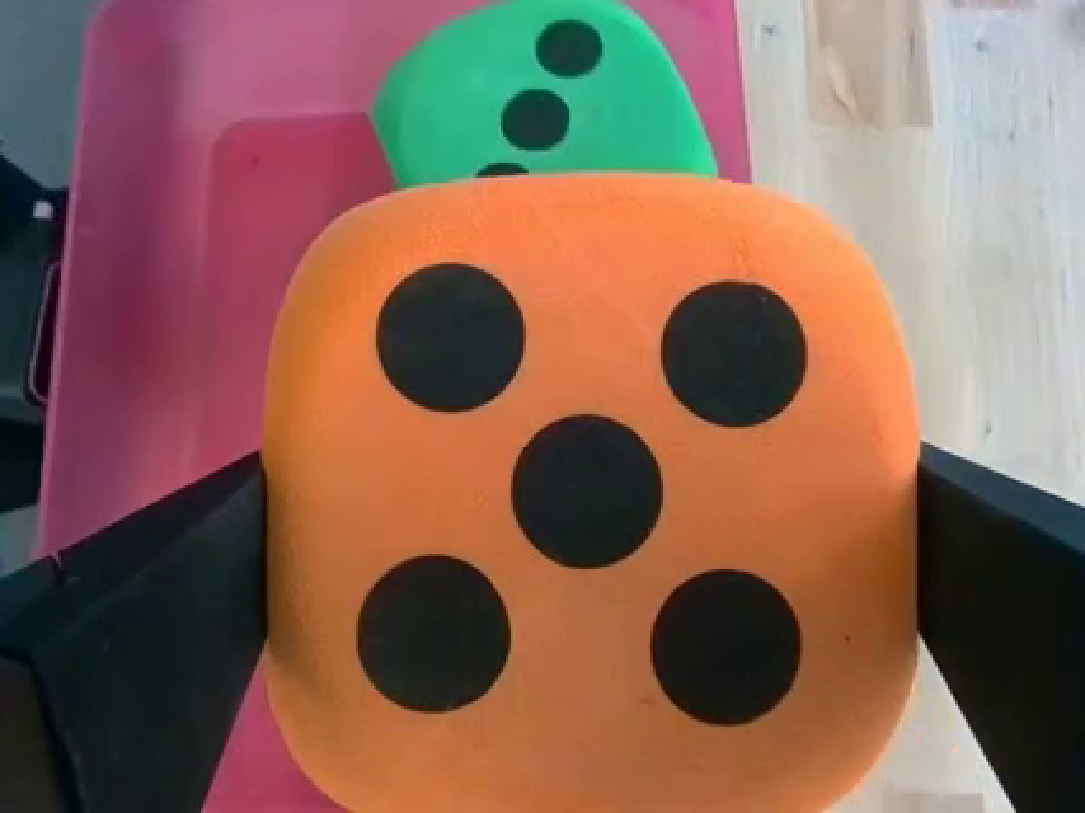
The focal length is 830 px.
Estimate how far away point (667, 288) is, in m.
0.097
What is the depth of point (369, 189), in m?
0.292
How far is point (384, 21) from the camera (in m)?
0.268
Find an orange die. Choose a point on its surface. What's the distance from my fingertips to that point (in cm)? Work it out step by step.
Where the fingertips would meet: pixel (604, 494), depth ≈ 10.9 cm
Orange die: pixel (588, 496), depth ≈ 9.4 cm
Forward = object depth - fingertip depth = 9.4 - 10.9 = -1.5 cm
Right of the fingertips ≈ -0.3 cm
Down from the fingertips ≈ -0.2 cm
Distance = sqrt(forward^2 + right^2 + down^2) = sqrt((-1.5)^2 + (-0.3)^2 + (-0.2)^2) = 1.5 cm
